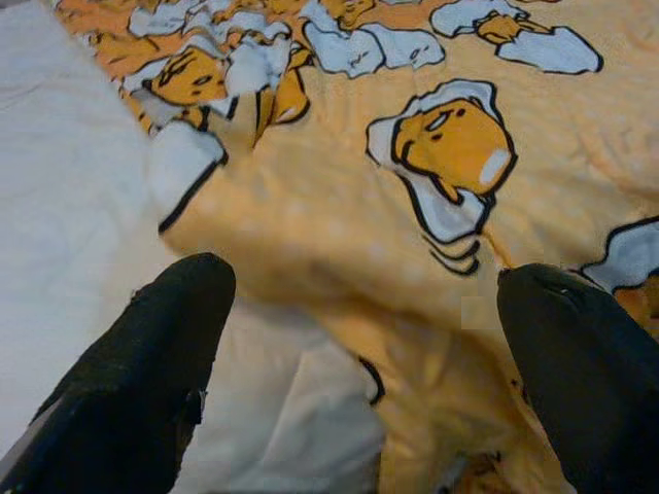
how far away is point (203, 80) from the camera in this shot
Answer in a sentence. The camera is separated from point (203, 80) by 51.5 cm.
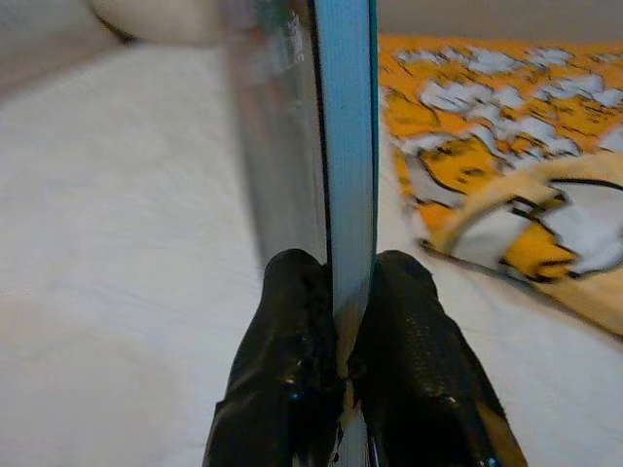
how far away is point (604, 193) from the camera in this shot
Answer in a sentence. The camera is separated from point (604, 193) by 38.2 cm.
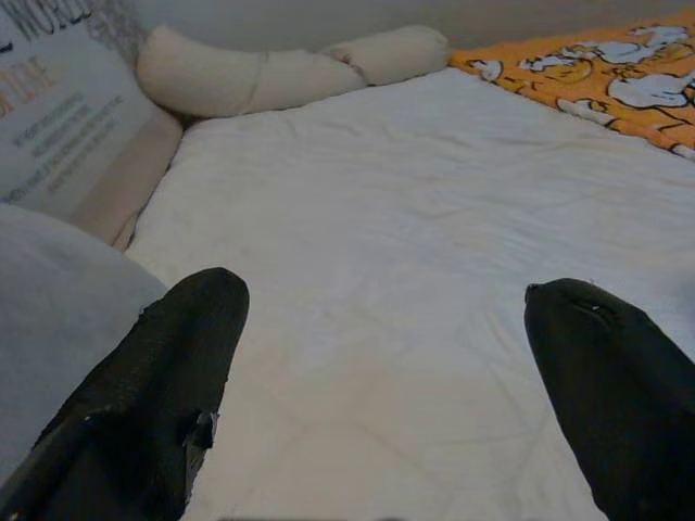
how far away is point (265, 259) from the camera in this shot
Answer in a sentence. The camera is separated from point (265, 259) by 53.7 cm.
